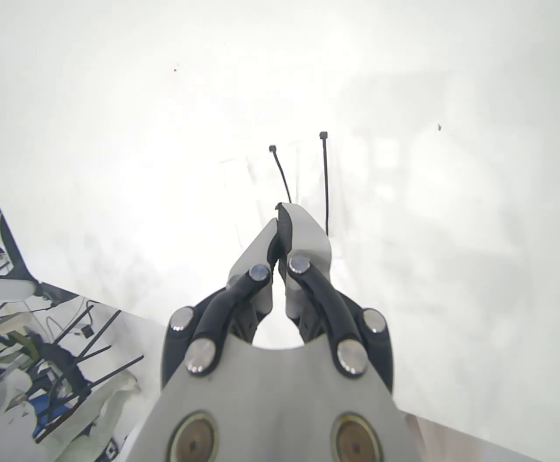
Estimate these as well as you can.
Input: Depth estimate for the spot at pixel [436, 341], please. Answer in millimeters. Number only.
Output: 182
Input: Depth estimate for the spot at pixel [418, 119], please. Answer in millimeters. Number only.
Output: 144
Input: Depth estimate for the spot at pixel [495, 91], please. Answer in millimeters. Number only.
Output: 126
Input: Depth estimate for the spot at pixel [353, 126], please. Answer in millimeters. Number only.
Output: 160
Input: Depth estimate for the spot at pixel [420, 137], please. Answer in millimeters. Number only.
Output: 147
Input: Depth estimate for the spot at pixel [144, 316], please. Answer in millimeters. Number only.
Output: 356
